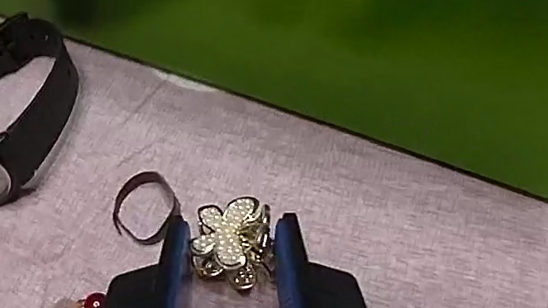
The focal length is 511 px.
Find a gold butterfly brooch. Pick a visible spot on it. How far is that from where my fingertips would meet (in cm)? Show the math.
Where the fingertips would meet: pixel (239, 241), depth: about 12.9 cm
Gold butterfly brooch: pixel (235, 243), depth: about 12.5 cm
Forward = object depth - fingertip depth = 12.5 - 12.9 = -0.4 cm
Right of the fingertips: about -0.1 cm
Down from the fingertips: about -0.1 cm
Distance = sqrt(forward^2 + right^2 + down^2) = sqrt((-0.4)^2 + (-0.1)^2 + (-0.1)^2) = 0.4 cm
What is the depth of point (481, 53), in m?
0.11
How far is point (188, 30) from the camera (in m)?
0.15
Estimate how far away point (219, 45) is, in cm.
15.3
